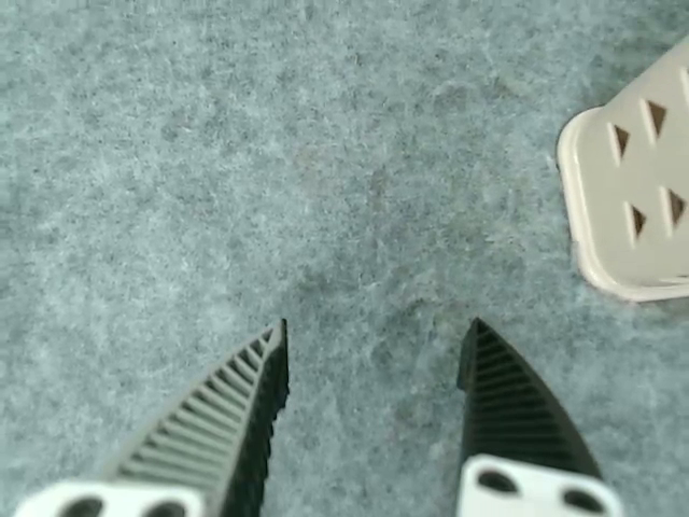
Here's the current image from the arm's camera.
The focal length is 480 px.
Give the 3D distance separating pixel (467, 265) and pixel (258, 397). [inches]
3.5 inches.
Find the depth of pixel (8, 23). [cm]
17.5 centimetres.
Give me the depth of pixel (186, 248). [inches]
6.4 inches.
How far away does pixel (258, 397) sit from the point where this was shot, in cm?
10.4 centimetres.
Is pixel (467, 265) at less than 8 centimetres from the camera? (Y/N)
N.
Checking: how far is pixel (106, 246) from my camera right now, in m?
0.164 metres.
